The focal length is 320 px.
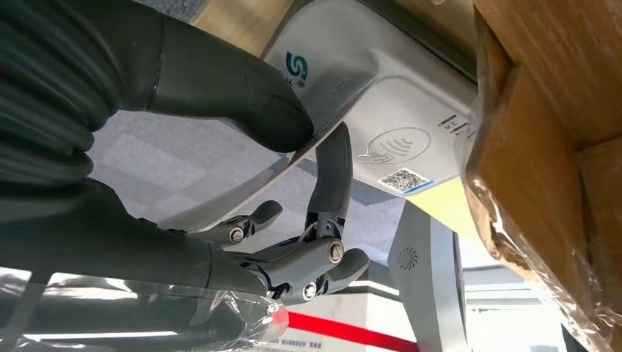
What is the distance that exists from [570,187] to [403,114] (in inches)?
2.70

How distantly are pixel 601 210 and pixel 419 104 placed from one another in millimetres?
71

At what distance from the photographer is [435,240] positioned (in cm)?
126.4

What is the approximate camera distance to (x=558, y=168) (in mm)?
89

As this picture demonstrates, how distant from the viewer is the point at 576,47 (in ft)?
0.28

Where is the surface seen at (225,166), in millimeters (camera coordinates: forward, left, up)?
(1874, 502, 80)

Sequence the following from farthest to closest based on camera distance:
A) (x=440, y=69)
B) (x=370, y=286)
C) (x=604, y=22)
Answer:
(x=370, y=286), (x=440, y=69), (x=604, y=22)

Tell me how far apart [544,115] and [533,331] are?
13.104 feet

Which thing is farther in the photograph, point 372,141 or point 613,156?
point 372,141

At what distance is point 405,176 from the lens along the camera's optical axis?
184mm

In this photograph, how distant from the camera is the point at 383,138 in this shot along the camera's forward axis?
6.23 inches

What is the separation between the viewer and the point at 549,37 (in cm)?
8.5

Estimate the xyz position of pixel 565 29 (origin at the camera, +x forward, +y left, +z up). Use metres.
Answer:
(0.082, -0.067, 0.040)

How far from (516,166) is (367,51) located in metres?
0.07

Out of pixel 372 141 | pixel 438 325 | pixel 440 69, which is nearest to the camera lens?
pixel 440 69

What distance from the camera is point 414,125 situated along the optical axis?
0.15 meters

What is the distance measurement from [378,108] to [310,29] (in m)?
0.04

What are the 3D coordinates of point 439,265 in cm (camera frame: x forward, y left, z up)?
(123.1, -50.6, -33.5)

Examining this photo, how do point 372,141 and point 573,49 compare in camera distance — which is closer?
point 573,49

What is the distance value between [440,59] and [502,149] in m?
0.07

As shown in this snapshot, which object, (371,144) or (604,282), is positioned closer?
(604,282)

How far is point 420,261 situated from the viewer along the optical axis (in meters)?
1.23

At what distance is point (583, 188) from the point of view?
0.308 ft
